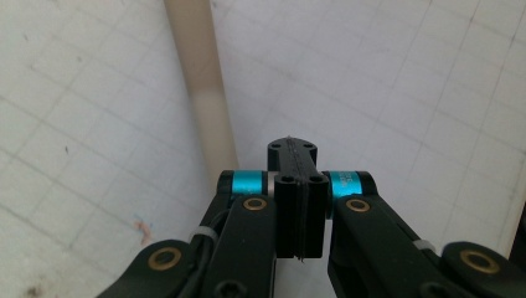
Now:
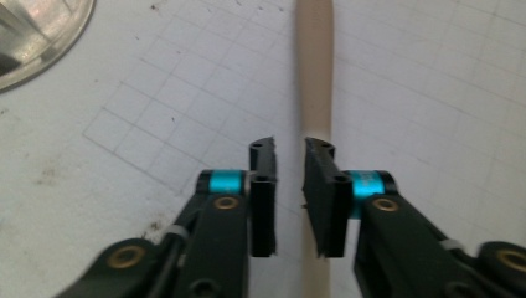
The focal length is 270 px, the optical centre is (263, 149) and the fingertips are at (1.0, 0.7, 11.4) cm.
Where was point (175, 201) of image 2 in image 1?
[62, 259]
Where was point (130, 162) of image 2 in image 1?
[7, 206]
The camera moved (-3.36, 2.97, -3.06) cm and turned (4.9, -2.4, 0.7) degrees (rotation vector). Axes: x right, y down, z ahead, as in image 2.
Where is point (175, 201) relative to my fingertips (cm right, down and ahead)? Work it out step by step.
Same point in image 1: (62, 259)
Lens distortion: small
Corrected for the turn = (62, 259) rotated by (-4.9, 2.4, -0.7) degrees = (73, 286)
Parallax in x = 73 - 175 = -102 px
Pixels from centre = 73 - 263 = -190 px
Depth = (focal length * move right - pixels from centre * move ahead) / parallax = (270 * (-3.36) - (-190) * (-3.06)) / (-102) = (-907.2 - 581.4) / (-102) = -1488.6 / (-102) = 14.6 cm
Right of the camera = (x - centre x) * depth / focal length = (175 - 263) * 14.6 / 270 = -4.8 cm
Down from the camera = (y - centre y) * depth / focal length = (201 - 149) * 14.6 / 270 = 2.8 cm
Offset = (right, down, depth) - fingertips = (-4.8, 2.8, 14.6) - (1.0, 0.7, 11.4) = (-5.8, 2.1, 3.2) cm
Between the fingers? no
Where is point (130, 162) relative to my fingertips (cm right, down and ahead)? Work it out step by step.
Same point in image 1: (7, 206)
Lens distortion: small
Corrected for the turn = (7, 206) rotated by (-4.9, 2.4, -0.7) degrees = (23, 231)
Parallax in x = 23 - 130 = -107 px
Pixels from centre = 23 - 263 = -240 px
Depth = (focal length * move right - pixels from centre * move ahead) / parallax = (270 * (-3.36) - (-240) * (-3.06)) / (-107) = (-907.2 - 734.4) / (-107) = -1641.6 / (-107) = 15.3 cm
Right of the camera = (x - centre x) * depth / focal length = (130 - 263) * 15.3 / 270 = -7.5 cm
Down from the camera = (y - centre y) * depth / focal length = (162 - 149) * 15.3 / 270 = 0.7 cm
Offset = (right, down, depth) - fingertips = (-7.5, 0.7, 15.3) - (1.0, 0.7, 11.4) = (-8.5, 0.0, 3.9) cm
Between the fingers? no
